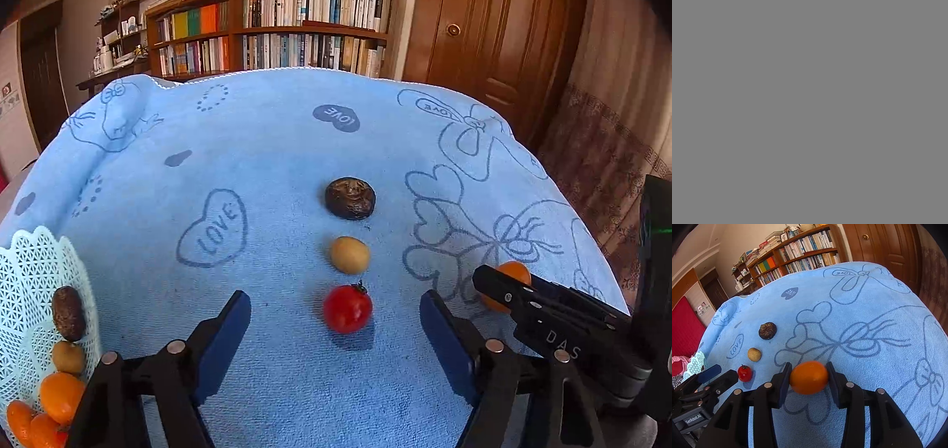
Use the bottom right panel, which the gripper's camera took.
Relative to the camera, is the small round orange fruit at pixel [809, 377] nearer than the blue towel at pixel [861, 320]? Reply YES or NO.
YES

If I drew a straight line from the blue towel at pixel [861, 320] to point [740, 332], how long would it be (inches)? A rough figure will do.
approx 12 inches

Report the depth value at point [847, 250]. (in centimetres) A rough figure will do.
It's roughly 81 centimetres from the lens.

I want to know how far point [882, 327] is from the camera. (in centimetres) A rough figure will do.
14 centimetres from the camera.

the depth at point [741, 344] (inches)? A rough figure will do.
It's about 9 inches away.

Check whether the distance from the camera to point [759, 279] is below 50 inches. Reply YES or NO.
NO

